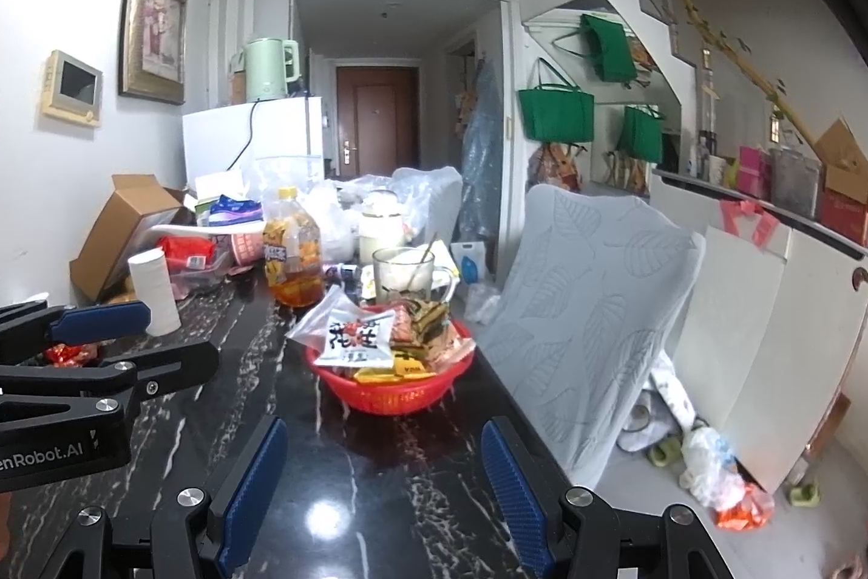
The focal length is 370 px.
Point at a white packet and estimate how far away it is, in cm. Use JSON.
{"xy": [357, 342], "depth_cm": 34.6}
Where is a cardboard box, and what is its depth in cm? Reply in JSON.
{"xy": [138, 205], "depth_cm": 59.7}
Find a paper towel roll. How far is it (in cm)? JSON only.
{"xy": [148, 268], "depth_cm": 49.1}
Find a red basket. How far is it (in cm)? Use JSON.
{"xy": [384, 397], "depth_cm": 33.3}
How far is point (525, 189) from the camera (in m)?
1.993
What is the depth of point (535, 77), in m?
1.677
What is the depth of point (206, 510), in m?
0.074
